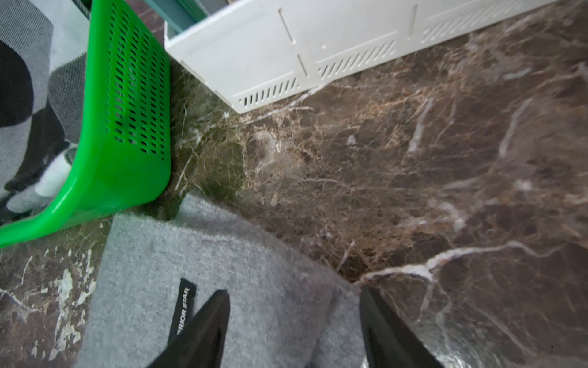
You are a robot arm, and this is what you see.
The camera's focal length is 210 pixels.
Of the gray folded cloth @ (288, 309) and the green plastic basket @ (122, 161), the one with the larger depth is the green plastic basket.
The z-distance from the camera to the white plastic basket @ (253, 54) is 154mm.
